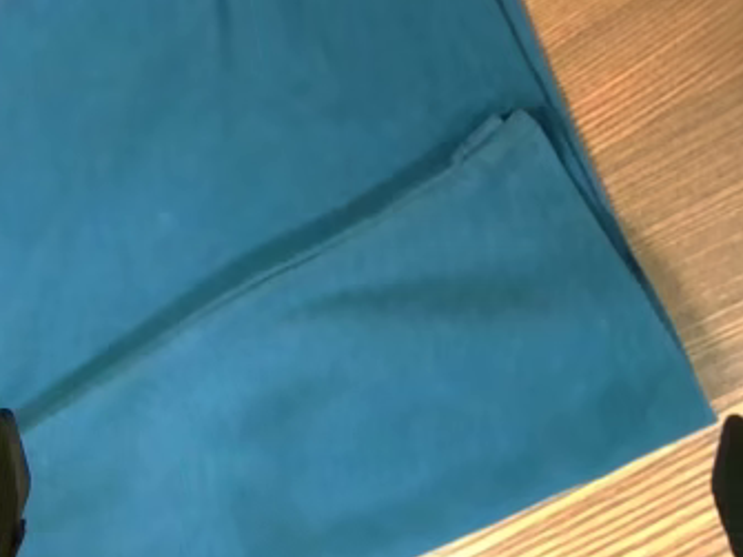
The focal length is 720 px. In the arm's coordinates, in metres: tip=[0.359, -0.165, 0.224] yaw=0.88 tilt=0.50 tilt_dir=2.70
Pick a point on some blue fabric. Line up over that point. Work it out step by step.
Blue fabric: at (194, 216)
Going straight down, the gripper lands at: (458, 291)
Offset right in the image ≈ -0.127 m
Offset up in the image ≈ 0.033 m
Image right, in the arm's axes = (cos(yaw), sin(yaw)) = (cos(0.88), sin(0.88)) = (0.637, 0.771)
Image up, in the arm's axes = (-sin(yaw), cos(yaw)) = (-0.771, 0.637)
Move = offset right × image right + offset up × image up = -0.127 × (0.637, 0.771) + 0.033 × (-0.771, 0.637) = (-0.106, -0.077) m
Target = tip + move = (0.359, -0.165) + (-0.106, -0.077) = (0.253, -0.242) m
Length of the move = √((-0.106)² + (-0.077)²) = 0.131 m
Lined up already (within 0.02 m)? 0.131 ≥ 0.02, so no
